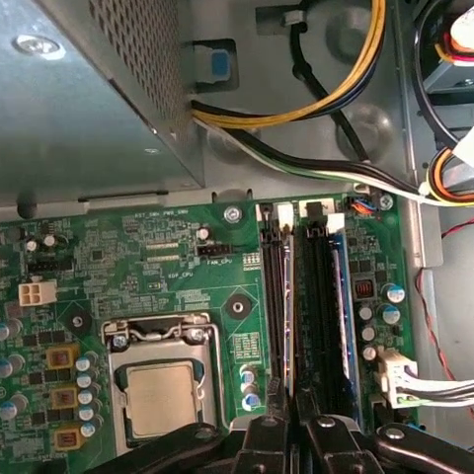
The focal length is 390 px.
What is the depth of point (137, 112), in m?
0.088
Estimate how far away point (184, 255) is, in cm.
18.5
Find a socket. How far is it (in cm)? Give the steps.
Location: (160, 396)
Opposite edges: (109, 388), (222, 374)
Size in the image = sqrt((222 - 109)**2 + (388 - 374)**2) = 114 px
Real size ~ 5.1 cm
Distance from the camera = focal length * real size / size in the image = 390 * 5.1 / 114 = 17.4 cm
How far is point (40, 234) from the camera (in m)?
0.184
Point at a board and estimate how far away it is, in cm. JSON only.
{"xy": [150, 248], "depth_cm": 18.5}
